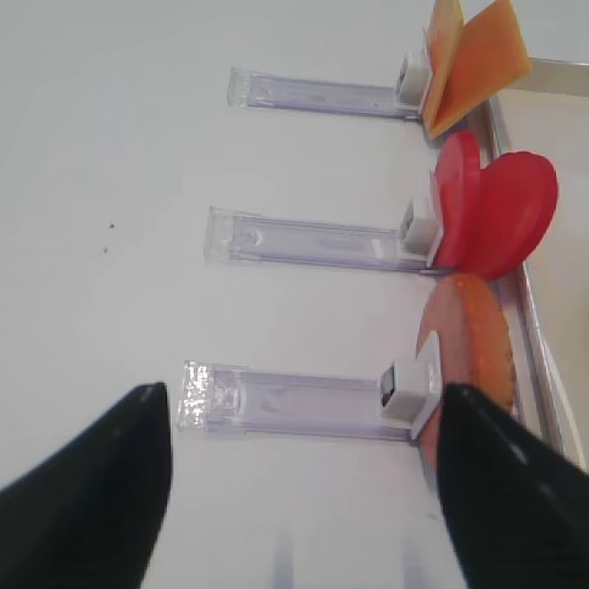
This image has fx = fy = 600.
Q: displacement to the cheese @ (470,55), fingertip origin, gripper axes
(in mm)
A: right 127 mm, up 52 mm, forward 370 mm
Q: How far forward, along the gripper's axis, is the tomato slices @ (496,215) from the tips of the jaws? (in mm)
A: 233 mm
Q: What lateral correction lines the TCP up with the tomato slices @ (496,215)? (in mm)
A: right 114 mm
